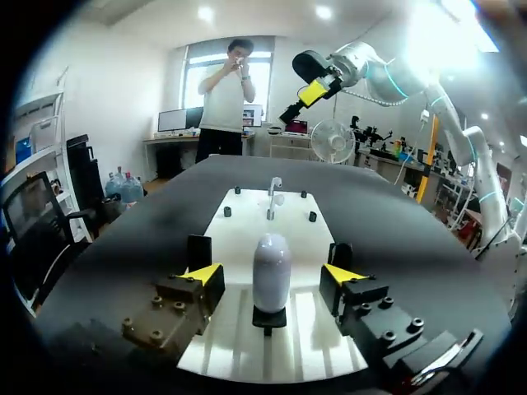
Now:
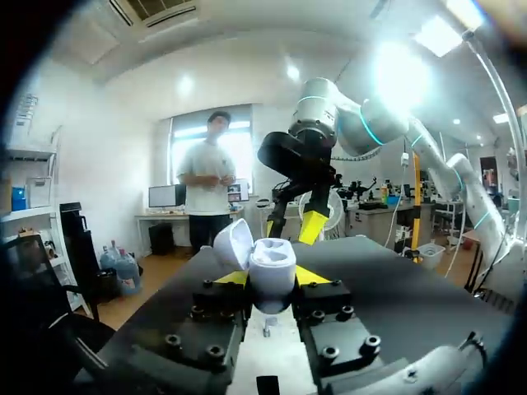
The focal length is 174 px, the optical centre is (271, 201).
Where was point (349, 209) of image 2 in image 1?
[360, 151]
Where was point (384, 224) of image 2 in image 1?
[392, 174]
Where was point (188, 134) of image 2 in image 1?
[204, 61]
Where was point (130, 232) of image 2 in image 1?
[137, 157]
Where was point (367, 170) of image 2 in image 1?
[385, 123]
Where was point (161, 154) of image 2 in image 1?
[174, 80]
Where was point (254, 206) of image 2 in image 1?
[265, 132]
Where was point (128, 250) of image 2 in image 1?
[134, 174]
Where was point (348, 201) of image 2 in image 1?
[361, 143]
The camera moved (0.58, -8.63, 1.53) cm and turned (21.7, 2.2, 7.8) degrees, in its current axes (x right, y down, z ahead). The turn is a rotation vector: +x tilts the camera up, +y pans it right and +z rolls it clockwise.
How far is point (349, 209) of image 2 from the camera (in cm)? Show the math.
Match in image 1: (360, 151)
Lens distortion: too large to triangulate
Depth ≈ 171.0 cm
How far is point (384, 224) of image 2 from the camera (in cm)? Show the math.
Match in image 1: (392, 174)
Lens distortion: too large to triangulate
Depth ≈ 137.2 cm
